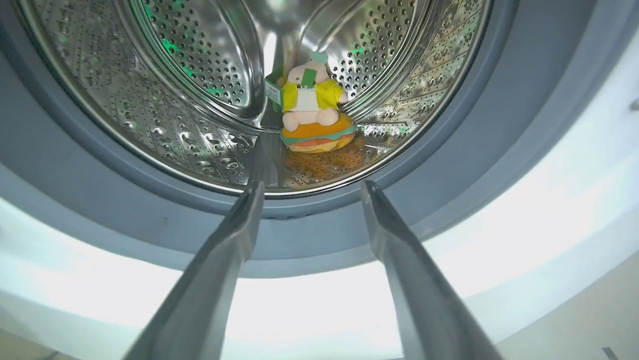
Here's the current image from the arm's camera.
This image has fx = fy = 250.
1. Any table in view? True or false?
false
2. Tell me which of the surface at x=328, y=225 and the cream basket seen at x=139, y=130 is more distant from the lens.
no cream basket in this image
3. What's the depth of the plush toy seen at x=315, y=127 in this frame in inches? Round it.
approximately 18 inches
